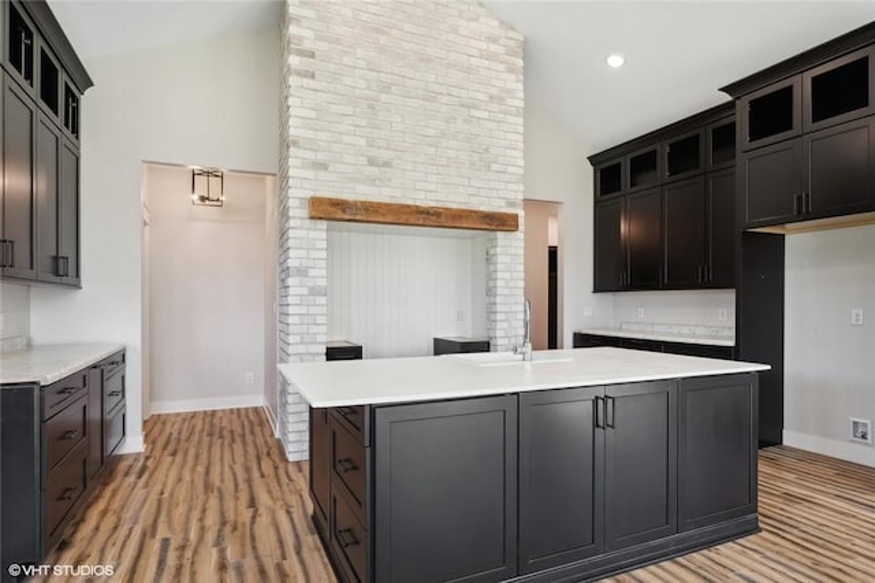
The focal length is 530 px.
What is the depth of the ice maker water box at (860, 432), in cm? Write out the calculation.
Edges: (861, 419), (861, 442)
Real size: about 17.2 cm
Size in pixels = 442 - 419 = 23 px
Distance = focal length * real size / size in pixels = 530 * 17.2 / 23 = 396.3 cm
